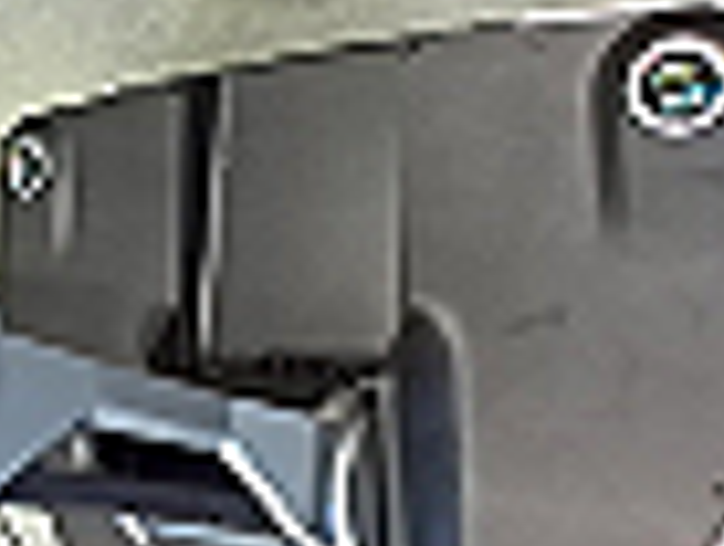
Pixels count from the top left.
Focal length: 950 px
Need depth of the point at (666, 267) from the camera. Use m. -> about 0.589 meters
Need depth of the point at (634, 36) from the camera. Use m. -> about 0.595 meters
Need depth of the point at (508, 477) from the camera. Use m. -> about 0.619 meters
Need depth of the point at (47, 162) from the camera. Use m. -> about 0.808 meters
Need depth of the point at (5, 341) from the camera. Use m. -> about 0.362 meters
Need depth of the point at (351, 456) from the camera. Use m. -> about 0.594 meters
